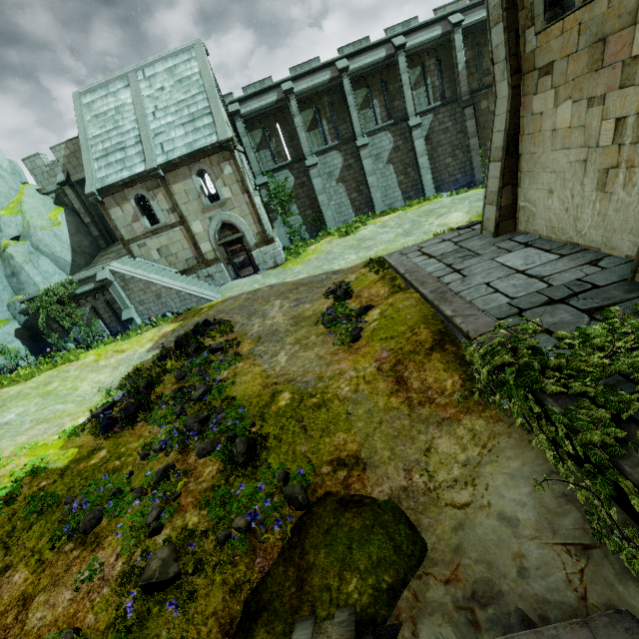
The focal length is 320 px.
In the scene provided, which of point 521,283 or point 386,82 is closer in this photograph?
point 521,283

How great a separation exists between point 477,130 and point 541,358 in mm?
23308

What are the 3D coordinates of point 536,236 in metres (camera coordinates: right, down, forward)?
(5.69, -2.18, 8.37)

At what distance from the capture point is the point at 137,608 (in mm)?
4555

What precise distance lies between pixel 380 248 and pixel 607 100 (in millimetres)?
10984

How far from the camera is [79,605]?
4.89 meters

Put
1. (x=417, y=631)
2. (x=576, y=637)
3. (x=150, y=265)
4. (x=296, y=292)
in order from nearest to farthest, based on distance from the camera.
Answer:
(x=576, y=637) → (x=417, y=631) → (x=296, y=292) → (x=150, y=265)

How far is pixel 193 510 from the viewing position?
18.9ft

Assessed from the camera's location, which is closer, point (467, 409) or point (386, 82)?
point (467, 409)

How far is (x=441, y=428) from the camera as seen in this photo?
538 centimetres

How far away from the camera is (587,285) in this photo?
5.73 m

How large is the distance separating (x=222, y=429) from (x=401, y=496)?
443 centimetres

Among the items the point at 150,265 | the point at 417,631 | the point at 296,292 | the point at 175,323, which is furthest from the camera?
the point at 150,265

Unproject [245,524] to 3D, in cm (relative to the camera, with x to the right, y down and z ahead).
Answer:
(-117, 322, 502)

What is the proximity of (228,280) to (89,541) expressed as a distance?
16.2m

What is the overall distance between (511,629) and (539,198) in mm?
8572

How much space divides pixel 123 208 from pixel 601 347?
72.7ft

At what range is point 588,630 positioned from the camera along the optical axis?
109 inches

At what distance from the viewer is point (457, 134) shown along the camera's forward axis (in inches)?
877

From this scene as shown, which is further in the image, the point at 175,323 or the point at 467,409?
the point at 175,323

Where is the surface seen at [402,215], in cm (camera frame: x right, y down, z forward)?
(526, -658, 2016)

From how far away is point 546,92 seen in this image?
23.3ft

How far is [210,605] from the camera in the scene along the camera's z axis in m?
4.27
